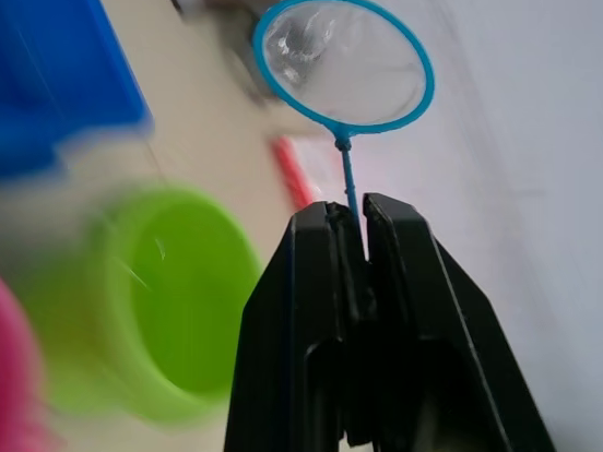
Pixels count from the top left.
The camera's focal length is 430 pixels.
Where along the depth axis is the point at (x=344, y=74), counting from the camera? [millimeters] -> It's about 164 millimeters away.
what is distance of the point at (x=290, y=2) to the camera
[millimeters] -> The point at (x=290, y=2) sits about 173 millimeters away.
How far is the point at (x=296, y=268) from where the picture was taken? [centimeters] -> Looks like 6.7 centimeters.
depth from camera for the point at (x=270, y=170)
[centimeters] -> Its depth is about 49.2 centimeters.
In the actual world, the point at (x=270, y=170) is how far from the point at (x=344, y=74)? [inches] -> ~13.1 inches
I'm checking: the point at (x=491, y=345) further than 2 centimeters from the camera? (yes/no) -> yes
